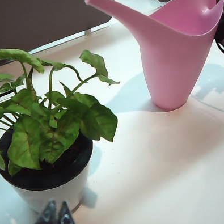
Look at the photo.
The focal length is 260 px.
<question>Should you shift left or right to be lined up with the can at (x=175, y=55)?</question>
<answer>Right</answer>
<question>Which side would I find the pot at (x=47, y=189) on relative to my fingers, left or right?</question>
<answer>Left</answer>
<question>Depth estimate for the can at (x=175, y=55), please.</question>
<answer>About 16.8 inches</answer>
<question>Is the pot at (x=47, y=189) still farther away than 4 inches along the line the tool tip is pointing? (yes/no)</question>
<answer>Yes</answer>
